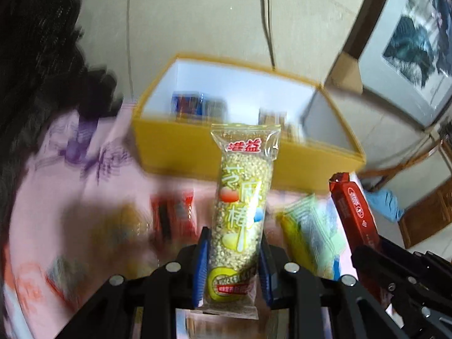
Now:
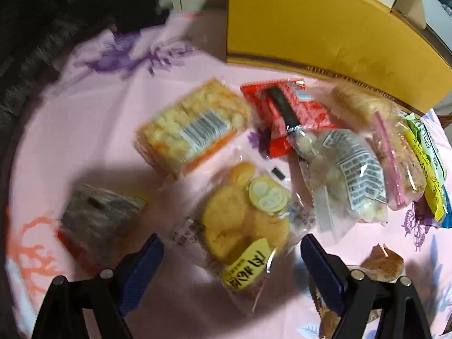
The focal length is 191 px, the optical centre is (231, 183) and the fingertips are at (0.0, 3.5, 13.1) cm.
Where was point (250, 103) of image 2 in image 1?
[152, 212]
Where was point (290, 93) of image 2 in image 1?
[172, 211]
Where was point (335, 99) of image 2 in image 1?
[205, 212]
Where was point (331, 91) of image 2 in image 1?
[206, 204]
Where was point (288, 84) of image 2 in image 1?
[174, 202]
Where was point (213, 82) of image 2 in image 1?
[126, 207]
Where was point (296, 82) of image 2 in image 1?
[186, 195]
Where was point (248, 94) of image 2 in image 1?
[151, 206]
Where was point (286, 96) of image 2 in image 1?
[169, 213]
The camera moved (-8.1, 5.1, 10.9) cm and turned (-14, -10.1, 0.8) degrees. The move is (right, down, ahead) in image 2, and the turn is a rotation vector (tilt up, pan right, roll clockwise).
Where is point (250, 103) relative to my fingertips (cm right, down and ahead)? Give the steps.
In image 1: (152, 212)
Lens distortion: too large to triangulate
Depth by eye: about 16.1 cm
Right of the camera: about 1.8 cm
Down from the camera: about -7.2 cm
Offset = (right, down, depth) - fingertips = (1.8, -7.2, 16.1) - (0.0, 3.5, 13.1) = (1.8, -10.7, 3.0) cm
Between the fingers? no
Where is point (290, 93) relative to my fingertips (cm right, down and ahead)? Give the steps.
In image 1: (172, 211)
Lens distortion: too large to triangulate
Depth by eye: about 14.0 cm
Right of the camera: about 4.9 cm
Down from the camera: about -7.4 cm
Offset = (right, down, depth) - fingertips = (4.9, -7.4, 14.0) - (0.0, 3.5, 13.1) = (4.9, -10.9, 0.9) cm
Between the fingers? no
